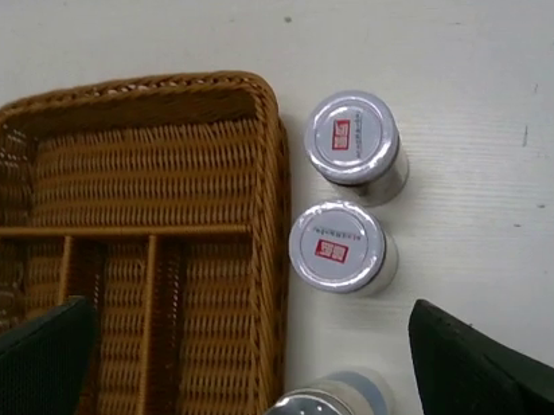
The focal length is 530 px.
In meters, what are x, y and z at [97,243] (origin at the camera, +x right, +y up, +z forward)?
(-0.164, -0.034, 0.480)

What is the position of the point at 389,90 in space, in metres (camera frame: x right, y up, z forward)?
(0.093, 0.096, 0.444)

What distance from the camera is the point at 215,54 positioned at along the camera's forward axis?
50.4 centimetres

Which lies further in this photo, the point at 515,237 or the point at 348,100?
the point at 515,237

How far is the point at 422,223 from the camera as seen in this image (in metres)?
0.41

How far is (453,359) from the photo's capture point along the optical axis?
110mm

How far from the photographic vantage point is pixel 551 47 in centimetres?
41.0

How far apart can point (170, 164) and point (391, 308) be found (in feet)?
0.78

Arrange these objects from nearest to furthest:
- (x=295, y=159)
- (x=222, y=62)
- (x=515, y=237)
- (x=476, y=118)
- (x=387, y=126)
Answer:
(x=387, y=126)
(x=515, y=237)
(x=476, y=118)
(x=295, y=159)
(x=222, y=62)

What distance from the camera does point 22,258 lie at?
0.51 meters

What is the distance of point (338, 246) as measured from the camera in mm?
336

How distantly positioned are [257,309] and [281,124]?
15.8cm

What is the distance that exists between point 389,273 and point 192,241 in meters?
0.17

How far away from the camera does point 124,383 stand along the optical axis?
46.3 centimetres

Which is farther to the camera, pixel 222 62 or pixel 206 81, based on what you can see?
pixel 222 62

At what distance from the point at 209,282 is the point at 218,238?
0.05 meters

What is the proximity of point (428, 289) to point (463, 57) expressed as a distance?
18.8 centimetres

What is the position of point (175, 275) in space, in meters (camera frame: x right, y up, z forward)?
(-0.088, -0.060, 0.453)

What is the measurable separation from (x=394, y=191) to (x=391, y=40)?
0.435 ft

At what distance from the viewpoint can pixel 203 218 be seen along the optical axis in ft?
1.54

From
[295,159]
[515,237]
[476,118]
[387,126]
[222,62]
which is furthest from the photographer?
[222,62]

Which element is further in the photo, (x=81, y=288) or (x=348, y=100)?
(x=81, y=288)

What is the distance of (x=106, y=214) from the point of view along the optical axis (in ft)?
1.65
